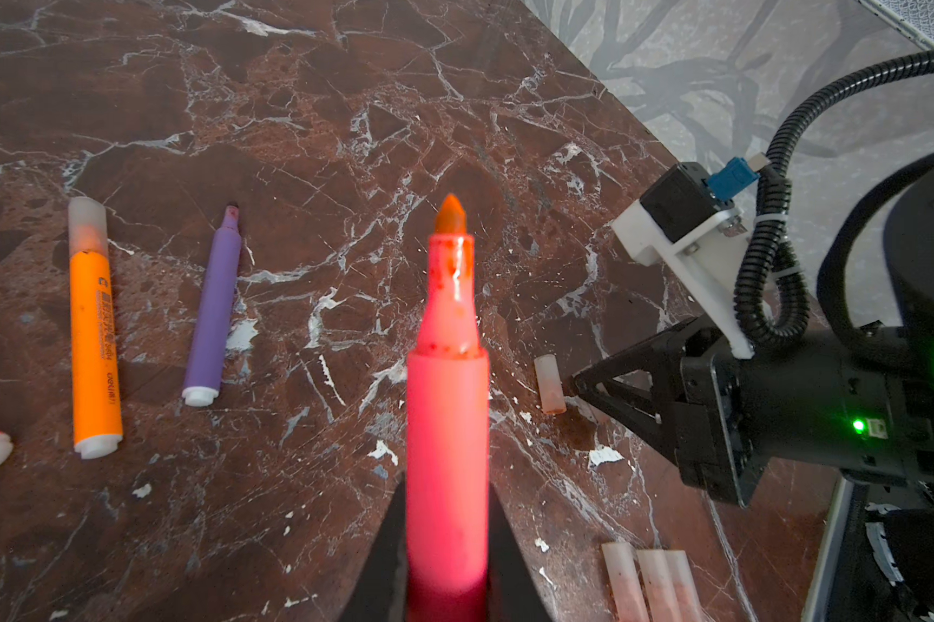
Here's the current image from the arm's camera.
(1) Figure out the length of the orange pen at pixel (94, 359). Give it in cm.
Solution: 13.4 cm.
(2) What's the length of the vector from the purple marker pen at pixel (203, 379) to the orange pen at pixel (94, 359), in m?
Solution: 0.047 m.
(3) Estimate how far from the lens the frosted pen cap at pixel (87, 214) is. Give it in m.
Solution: 0.201 m.
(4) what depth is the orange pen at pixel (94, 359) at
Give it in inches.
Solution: 6.7 in.
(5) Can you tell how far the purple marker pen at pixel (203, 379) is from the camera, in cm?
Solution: 18.0 cm.
